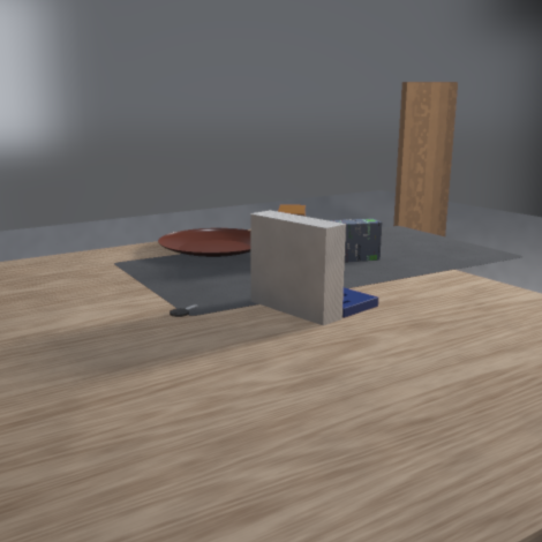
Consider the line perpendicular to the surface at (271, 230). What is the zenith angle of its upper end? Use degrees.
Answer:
90
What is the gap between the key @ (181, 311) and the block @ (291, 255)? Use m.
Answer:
0.074
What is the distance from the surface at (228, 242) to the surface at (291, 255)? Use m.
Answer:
0.419
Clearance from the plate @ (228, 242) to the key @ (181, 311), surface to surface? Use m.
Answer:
0.227
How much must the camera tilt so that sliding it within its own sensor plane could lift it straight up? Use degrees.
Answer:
15
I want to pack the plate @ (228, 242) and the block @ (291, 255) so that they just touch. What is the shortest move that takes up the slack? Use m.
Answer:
0.194
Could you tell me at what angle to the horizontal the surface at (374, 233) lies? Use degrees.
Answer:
90
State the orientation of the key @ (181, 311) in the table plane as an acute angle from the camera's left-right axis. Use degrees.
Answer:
75
